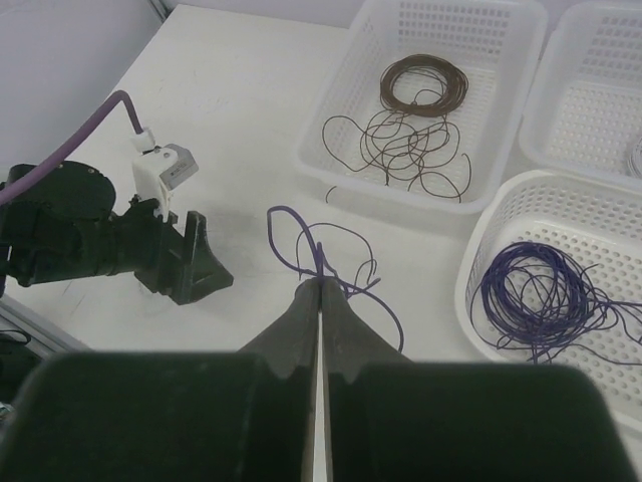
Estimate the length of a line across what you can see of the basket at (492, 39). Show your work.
True size ≈ 26.5 cm
Edge pixels: (335, 65), (519, 120)
Size in the image = √((519 − 335)² + (120 − 65)²) = 192 px
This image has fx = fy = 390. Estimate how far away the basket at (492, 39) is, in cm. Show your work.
Distance = focal length × true size ÷ size in the image = 390 × 26.5 ÷ 192 = 53.8 cm
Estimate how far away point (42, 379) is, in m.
0.03
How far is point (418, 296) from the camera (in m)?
0.52
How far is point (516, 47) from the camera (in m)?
0.57
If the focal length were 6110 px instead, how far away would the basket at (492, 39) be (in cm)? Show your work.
Distance = focal length × true size ÷ size in the image = 6110 × 26.5 ÷ 192 = 843.3 cm
